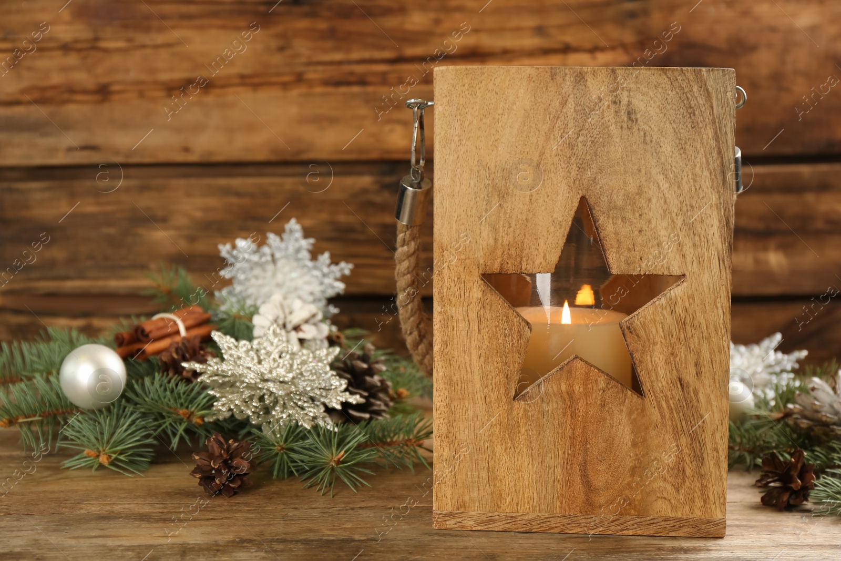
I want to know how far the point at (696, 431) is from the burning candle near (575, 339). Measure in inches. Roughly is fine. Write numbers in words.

three inches

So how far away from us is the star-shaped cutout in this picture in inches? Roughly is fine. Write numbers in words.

twenty inches

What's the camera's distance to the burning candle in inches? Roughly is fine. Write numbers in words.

nineteen inches

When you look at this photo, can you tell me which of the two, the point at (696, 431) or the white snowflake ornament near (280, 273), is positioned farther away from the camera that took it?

the white snowflake ornament near (280, 273)

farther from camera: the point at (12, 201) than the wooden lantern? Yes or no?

yes

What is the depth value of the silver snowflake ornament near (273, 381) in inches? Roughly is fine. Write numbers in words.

twenty-three inches

